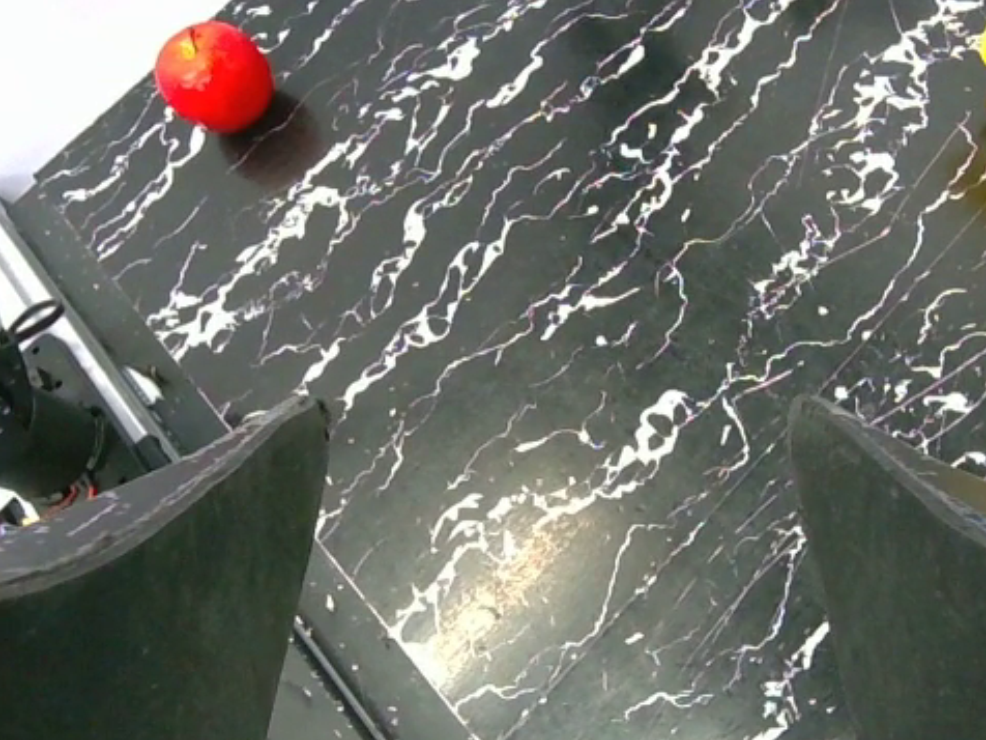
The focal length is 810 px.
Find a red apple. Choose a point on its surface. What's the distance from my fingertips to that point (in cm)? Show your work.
Where the fingertips would meet: pixel (559, 421), depth ≈ 14.9 cm
Red apple: pixel (216, 77), depth ≈ 57.2 cm
Ahead = object depth − fingertip depth = 57.2 − 14.9 = 42.3 cm
Right of the fingertips ≈ -24.9 cm
Down from the fingertips ≈ -18.8 cm
Distance = √(ahead² + right² + down²) = √(42.3² + (-24.9)² + (-18.8)²) = 52.6 cm
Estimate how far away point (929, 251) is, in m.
0.451
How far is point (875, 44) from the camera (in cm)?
51.7
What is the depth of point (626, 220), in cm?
50.6
